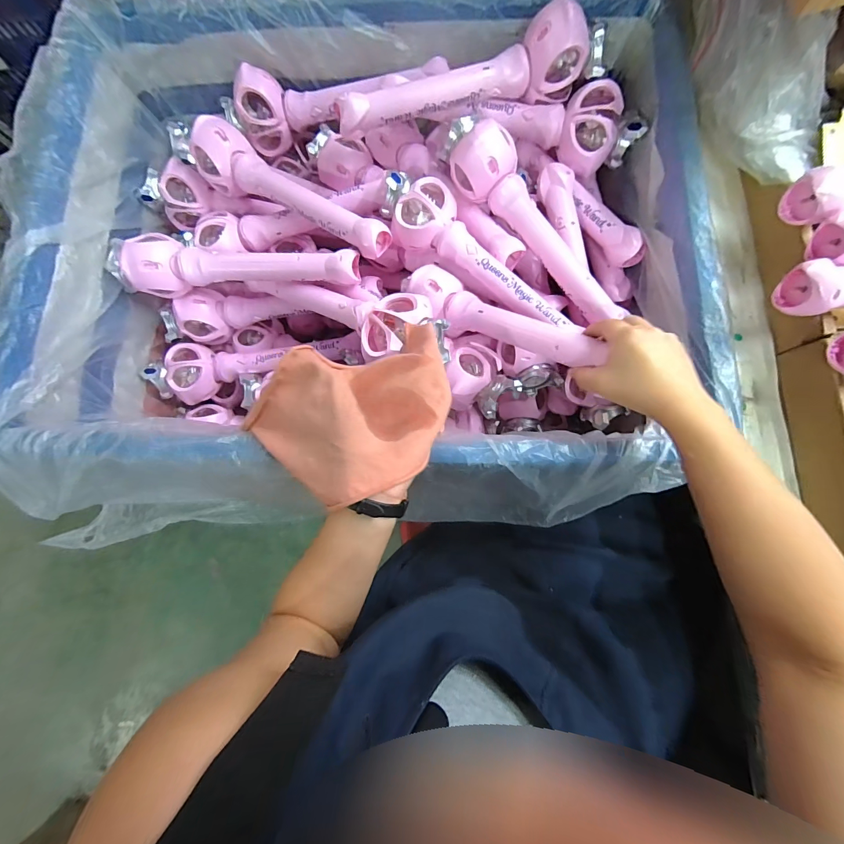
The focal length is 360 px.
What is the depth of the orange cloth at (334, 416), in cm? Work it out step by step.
Edges: (245, 418), (446, 416)
Actual size ≈ 19.7 cm
Size in the image = sqrt((446 - 245)^2 + (418 - 416)^2) = 201 px
Distance from the camera = focal length * actual size / size in the image = 360 * 19.7 / 201 = 35.3 cm
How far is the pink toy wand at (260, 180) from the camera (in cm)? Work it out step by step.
Edges: (189, 135), (378, 258)
Actual size ≈ 33.0 cm
Size in the image = sqrt((378 - 189)^2 + (258 - 135)^2) = 225 px
Distance from the camera = focal length * actual size / size in the image = 360 * 33.0 / 225 = 52.8 cm
